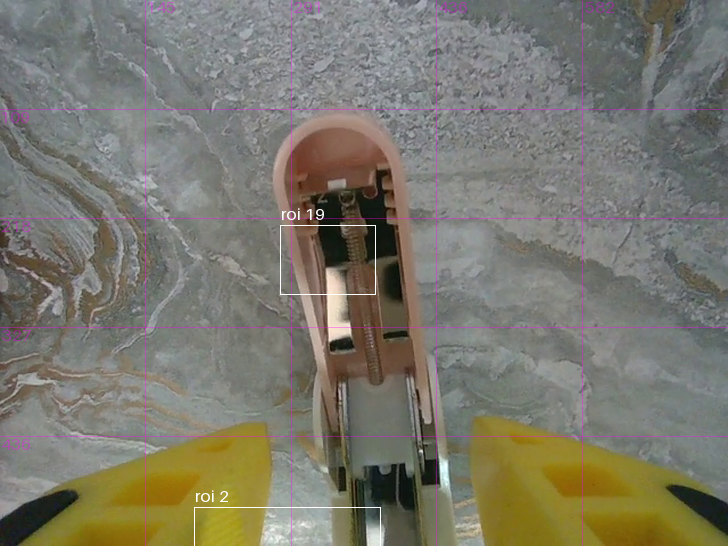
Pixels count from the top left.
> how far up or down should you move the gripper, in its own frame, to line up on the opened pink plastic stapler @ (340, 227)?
up by 1.6 inches
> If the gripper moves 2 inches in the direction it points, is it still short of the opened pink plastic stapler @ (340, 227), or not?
nope
